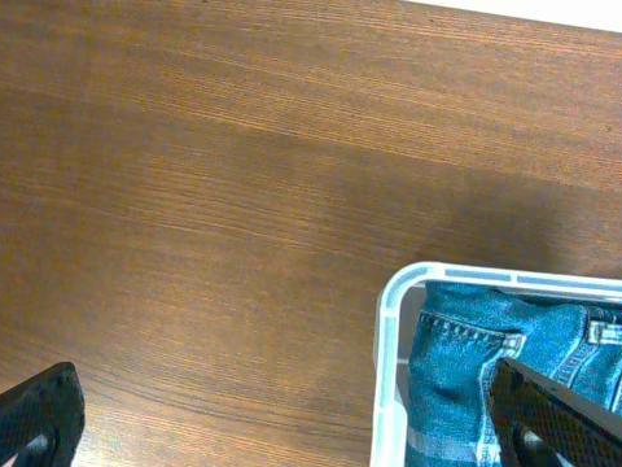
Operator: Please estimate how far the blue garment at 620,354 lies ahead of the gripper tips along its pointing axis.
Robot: 132 mm
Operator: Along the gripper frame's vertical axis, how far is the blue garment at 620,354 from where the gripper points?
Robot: 111 mm down
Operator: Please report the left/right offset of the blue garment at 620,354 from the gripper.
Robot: 209 mm right
